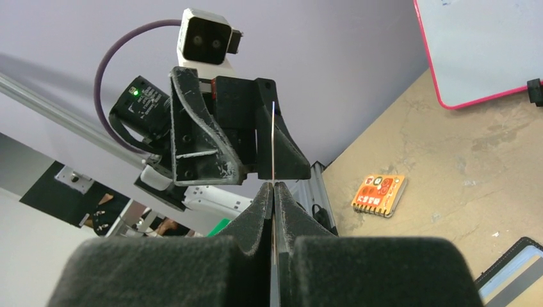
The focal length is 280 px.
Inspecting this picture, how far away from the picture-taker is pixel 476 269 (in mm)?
335

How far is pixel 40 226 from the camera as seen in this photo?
2.469 meters

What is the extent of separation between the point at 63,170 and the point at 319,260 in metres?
1.344

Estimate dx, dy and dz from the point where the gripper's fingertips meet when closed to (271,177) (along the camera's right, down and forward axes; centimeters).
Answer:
(-0.3, 0.1, 9.1)

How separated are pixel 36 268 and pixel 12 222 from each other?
0.450m

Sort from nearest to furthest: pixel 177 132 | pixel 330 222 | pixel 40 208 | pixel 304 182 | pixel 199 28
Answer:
1. pixel 177 132
2. pixel 199 28
3. pixel 330 222
4. pixel 304 182
5. pixel 40 208

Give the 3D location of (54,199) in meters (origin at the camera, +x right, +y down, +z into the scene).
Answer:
(-0.859, 0.161, 1.060)

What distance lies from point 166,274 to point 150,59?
0.720 metres

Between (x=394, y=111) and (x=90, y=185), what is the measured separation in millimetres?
1158

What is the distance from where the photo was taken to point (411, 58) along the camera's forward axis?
65.9 cm

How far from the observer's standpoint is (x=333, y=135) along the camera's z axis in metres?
0.767

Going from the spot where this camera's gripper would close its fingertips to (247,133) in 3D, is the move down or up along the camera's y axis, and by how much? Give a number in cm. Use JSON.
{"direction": "up", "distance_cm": 3.9}

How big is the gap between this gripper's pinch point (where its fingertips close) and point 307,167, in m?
0.061

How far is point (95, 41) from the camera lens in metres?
0.630

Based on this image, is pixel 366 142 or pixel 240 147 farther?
pixel 366 142

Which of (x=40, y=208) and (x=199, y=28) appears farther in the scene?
(x=40, y=208)

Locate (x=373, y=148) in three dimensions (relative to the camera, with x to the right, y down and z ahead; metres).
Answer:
(0.224, -0.024, 0.642)

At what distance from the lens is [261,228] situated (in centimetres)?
8.3

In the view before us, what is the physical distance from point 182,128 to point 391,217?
40.1cm

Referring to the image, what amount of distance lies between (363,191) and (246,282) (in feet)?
1.829

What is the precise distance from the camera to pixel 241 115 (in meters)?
0.268

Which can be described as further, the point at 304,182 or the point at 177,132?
the point at 304,182

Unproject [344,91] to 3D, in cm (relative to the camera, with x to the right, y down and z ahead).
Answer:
(17.2, -17.0, 70.1)

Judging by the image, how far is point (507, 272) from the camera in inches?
11.85

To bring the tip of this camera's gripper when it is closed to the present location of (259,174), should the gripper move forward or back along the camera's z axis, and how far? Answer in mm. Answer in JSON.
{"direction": "forward", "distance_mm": 112}

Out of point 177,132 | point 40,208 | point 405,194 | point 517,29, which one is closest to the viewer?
point 177,132

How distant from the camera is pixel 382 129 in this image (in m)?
0.652
